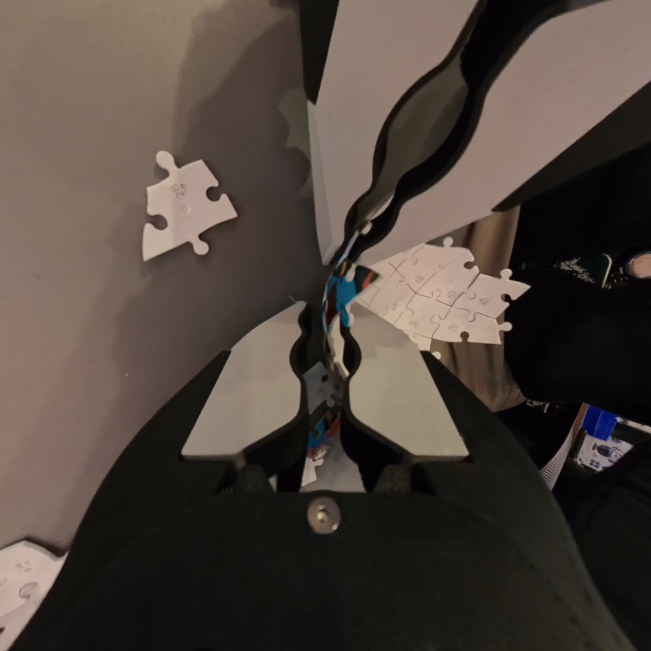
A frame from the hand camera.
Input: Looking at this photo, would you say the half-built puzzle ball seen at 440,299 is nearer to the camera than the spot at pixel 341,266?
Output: Nope.
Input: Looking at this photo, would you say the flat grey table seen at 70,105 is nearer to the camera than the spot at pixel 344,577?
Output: Nope.
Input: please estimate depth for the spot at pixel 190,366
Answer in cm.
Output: Somewhere near 12.5 cm.
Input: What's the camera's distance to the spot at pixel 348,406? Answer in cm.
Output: Looks like 7.4 cm.
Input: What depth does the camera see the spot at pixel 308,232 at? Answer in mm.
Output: Maybe 144 mm.
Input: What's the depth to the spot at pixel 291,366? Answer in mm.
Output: 87 mm, roughly.
